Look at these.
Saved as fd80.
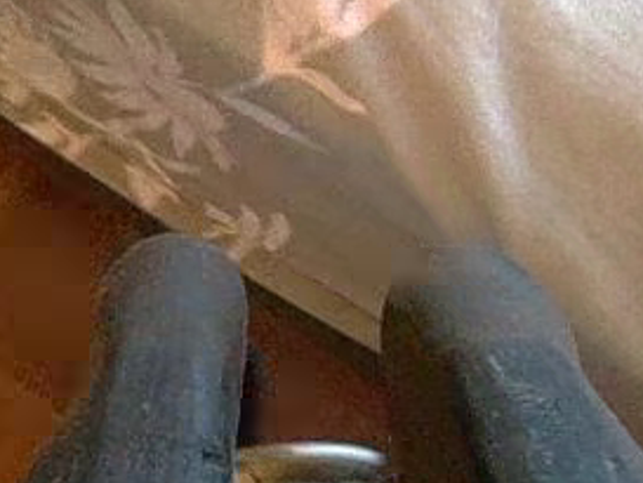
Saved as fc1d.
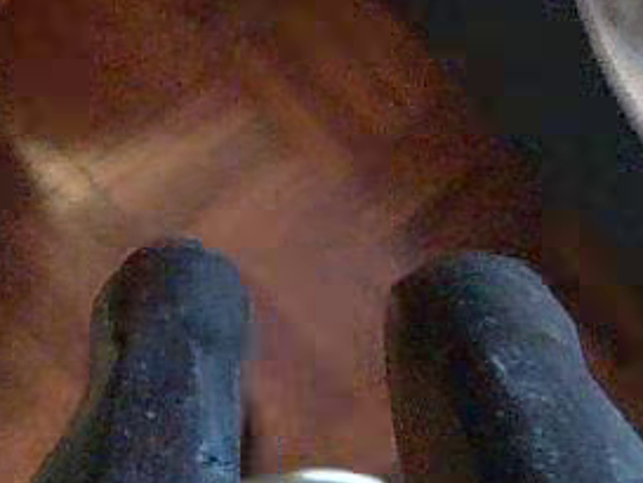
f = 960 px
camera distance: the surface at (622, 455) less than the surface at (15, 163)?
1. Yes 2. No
1
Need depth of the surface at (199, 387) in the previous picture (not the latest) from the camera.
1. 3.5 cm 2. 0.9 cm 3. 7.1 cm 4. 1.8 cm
3
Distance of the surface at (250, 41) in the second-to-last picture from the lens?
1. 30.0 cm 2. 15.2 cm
1
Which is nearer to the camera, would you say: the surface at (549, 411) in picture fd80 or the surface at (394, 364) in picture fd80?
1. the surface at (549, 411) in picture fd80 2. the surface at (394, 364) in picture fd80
1
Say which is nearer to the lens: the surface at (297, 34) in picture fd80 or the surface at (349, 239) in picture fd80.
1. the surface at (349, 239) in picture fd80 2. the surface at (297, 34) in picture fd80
2
